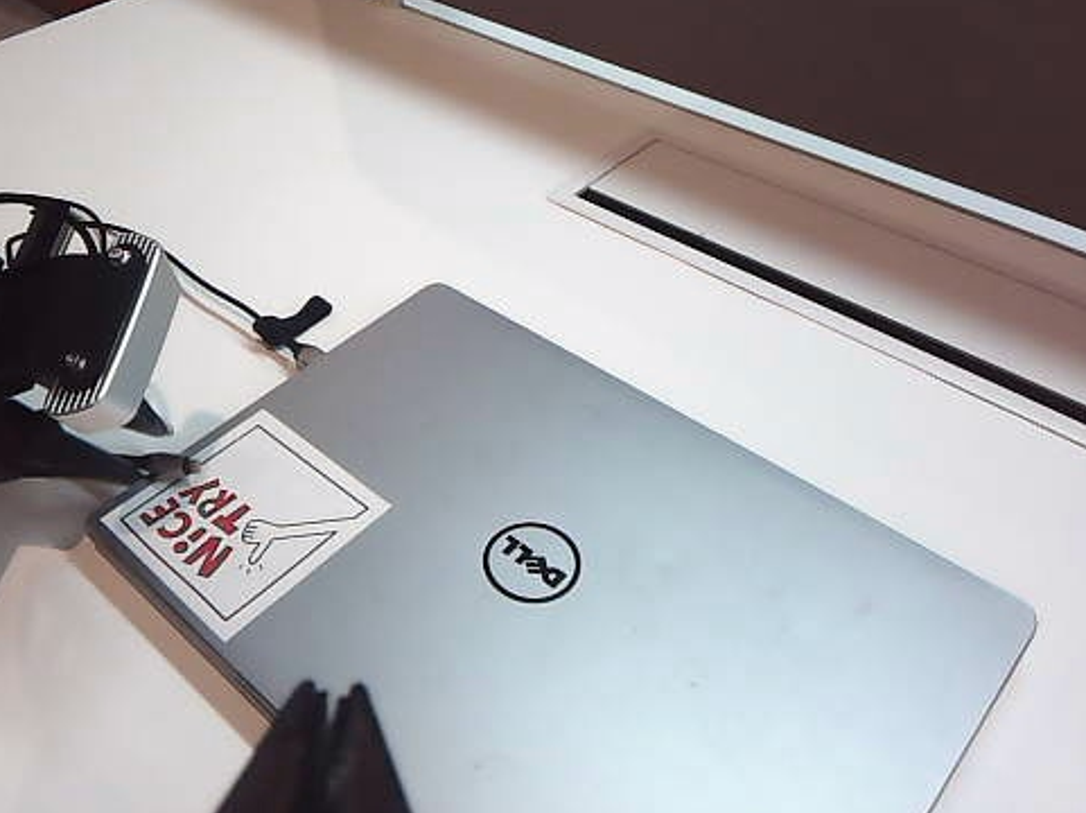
Operator: How wide should I open the fingers to get around the white sticker located at x=231, y=536?
Robot: 90 millimeters
Operator: How far back from the lens is the white sticker located at x=231, y=536?
Robot: 440 millimeters
